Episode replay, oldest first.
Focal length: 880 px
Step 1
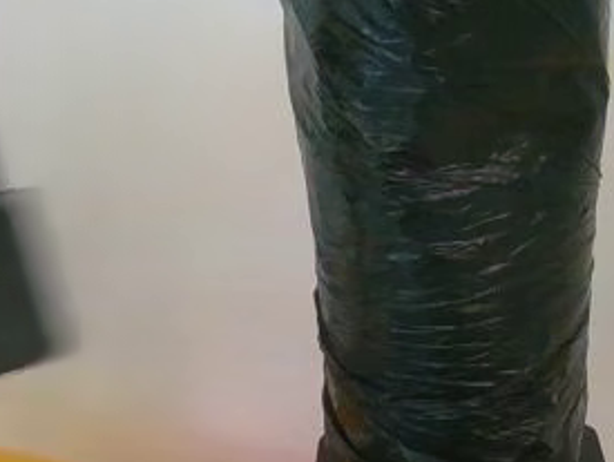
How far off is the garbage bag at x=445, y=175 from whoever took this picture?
112 mm
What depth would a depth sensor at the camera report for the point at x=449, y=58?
105 mm
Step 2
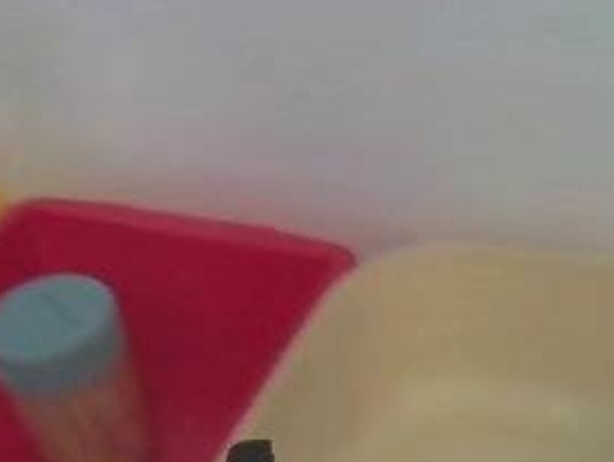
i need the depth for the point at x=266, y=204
444 mm
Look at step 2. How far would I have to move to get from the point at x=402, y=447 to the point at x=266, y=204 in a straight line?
152 mm
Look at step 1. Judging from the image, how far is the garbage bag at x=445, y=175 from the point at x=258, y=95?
269 mm
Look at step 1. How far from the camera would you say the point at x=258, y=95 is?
374 mm
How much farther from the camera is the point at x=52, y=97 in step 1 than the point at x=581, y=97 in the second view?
95 mm
